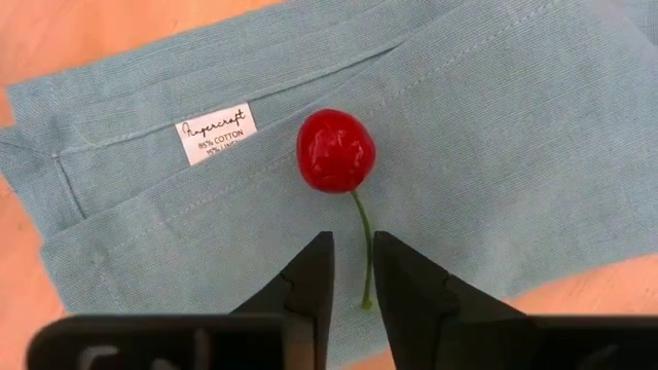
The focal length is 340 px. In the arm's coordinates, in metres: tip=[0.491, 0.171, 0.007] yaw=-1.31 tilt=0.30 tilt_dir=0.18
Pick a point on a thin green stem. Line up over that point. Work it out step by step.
Thin green stem: pixel (366, 228)
Going straight down, the gripper lands at: (356, 239)
Offset right in the picture ≈ 0.003 m
Offset up in the picture ≈ 0.004 m
Picture right, in the arm's axes = (cos(yaw), sin(yaw)) = (cos(-1.31), sin(-1.31)) = (0.258, -0.966)
Picture up, in the arm's axes = (-sin(yaw), cos(yaw)) = (0.966, 0.258)
Move = offset right × picture right + offset up × picture up = 0.003 × (0.258, -0.966) + 0.004 × (0.966, 0.258) = (0.005, -0.002) m
Target = tip + move = (0.491, 0.171) + (0.005, -0.002) = (0.496, 0.169) m
Length of the move = √(0.005² + (-0.002)²) = 0.005 m
Lined up before moving (within 0.02 m)? 0.005 < 0.02, so yes
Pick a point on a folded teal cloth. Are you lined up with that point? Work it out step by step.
Folded teal cloth: pixel (494, 135)
Going straight down, the gripper lands at: (356, 239)
Offset right in the picture ≈ 0.045 m
Offset up in the picture ≈ 0.036 m
Picture right, in the arm's axes = (cos(yaw), sin(yaw)) = (cos(-1.31), sin(-1.31)) = (0.258, -0.966)
Picture up, in the arm's axes = (-sin(yaw), cos(yaw)) = (0.966, 0.258)
Move = offset right × picture right + offset up × picture up = 0.045 × (0.258, -0.966) + 0.036 × (0.966, 0.258) = (0.046, -0.034) m
Target = tip + move = (0.491, 0.171) + (0.046, -0.034) = (0.537, 0.137) m
Length of the move = √(0.046² + (-0.034)²) = 0.057 m
Lined up (within 0.02 m)? 0.057 ≥ 0.02, so no
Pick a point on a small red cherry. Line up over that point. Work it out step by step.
Small red cherry: pixel (334, 150)
Going straight down, the gripper lands at: (356, 239)
Offset right in the picture ≈ -0.008 m
Offset up in the picture ≈ 0.030 m
Picture right, in the arm's axes = (cos(yaw), sin(yaw)) = (cos(-1.31), sin(-1.31)) = (0.258, -0.966)
Picture up, in the arm's axes = (-sin(yaw), cos(yaw)) = (0.966, 0.258)
Move = offset right × picture right + offset up × picture up = -0.008 × (0.258, -0.966) + 0.030 × (0.966, 0.258) = (0.027, 0.015) m
Target = tip + move = (0.491, 0.171) + (0.027, 0.015) = (0.518, 0.186) m
Length of the move = √(0.027² + 0.015²) = 0.031 m
Lined up before moving (within 0.02 m)? 0.031 ≥ 0.02, so no
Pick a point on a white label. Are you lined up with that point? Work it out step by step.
White label: pixel (218, 132)
Going straight down, the gripper lands at: (356, 239)
Offset right in the picture ≈ -0.047 m
Offset up in the picture ≈ 0.036 m
Picture right, in the arm's axes = (cos(yaw), sin(yaw)) = (cos(-1.31), sin(-1.31)) = (0.258, -0.966)
Picture up, in the arm's axes = (-sin(yaw), cos(yaw)) = (0.966, 0.258)
Move = offset right × picture right + offset up × picture up = -0.047 × (0.258, -0.966) + 0.036 × (0.966, 0.258) = (0.023, 0.055) m
Target = tip + move = (0.491, 0.171) + (0.023, 0.055) = (0.514, 0.226) m
Length of the move = √(0.023² + 0.055²) = 0.060 m
Lined up (within 0.02 m)? 0.060 ≥ 0.02, so no
